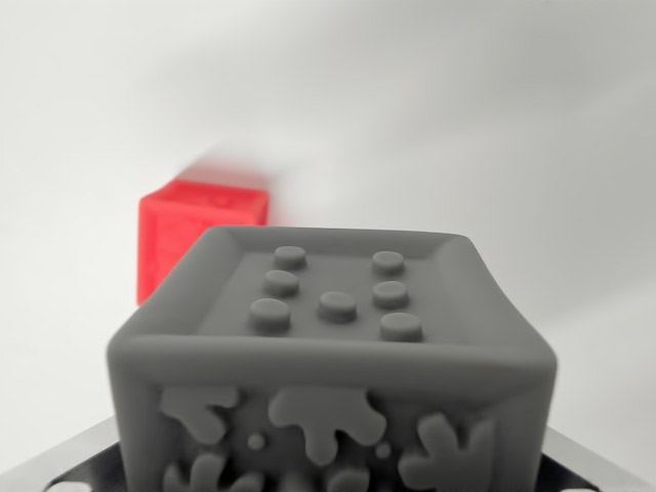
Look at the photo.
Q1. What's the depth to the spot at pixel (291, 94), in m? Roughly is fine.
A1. 0.28 m

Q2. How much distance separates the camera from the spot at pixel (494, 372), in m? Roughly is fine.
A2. 0.07 m

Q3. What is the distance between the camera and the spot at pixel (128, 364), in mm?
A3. 69 mm

